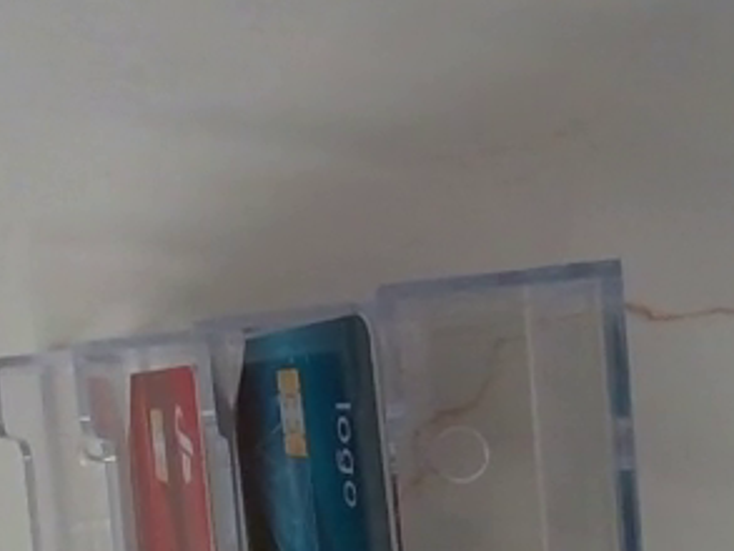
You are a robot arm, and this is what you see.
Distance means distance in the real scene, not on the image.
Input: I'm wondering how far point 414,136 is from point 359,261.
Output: 2.6 cm
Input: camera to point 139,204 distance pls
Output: 19.8 cm
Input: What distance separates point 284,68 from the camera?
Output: 19.8 cm
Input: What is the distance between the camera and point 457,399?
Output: 18.9 cm
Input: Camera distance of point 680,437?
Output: 18.4 cm
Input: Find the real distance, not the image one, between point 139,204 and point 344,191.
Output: 4.1 cm
